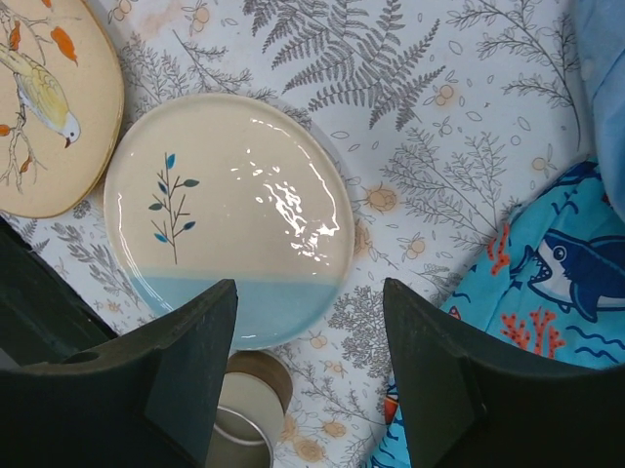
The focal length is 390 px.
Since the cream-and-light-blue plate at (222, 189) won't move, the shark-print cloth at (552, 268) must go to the left in the image to meet it.
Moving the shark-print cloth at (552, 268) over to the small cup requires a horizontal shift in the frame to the left.
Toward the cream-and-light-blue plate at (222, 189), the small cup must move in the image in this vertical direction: up.
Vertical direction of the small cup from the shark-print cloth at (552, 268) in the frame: down
